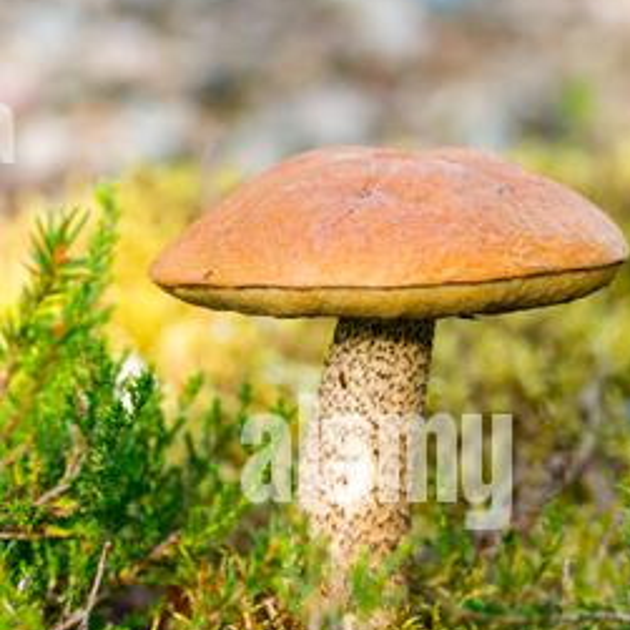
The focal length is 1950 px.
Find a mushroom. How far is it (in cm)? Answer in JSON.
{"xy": [382, 299], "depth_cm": 49.4}
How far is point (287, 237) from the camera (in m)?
0.498
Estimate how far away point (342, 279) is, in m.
0.488
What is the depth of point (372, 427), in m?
0.571
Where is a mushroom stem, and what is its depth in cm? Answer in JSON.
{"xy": [365, 455], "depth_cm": 57.5}
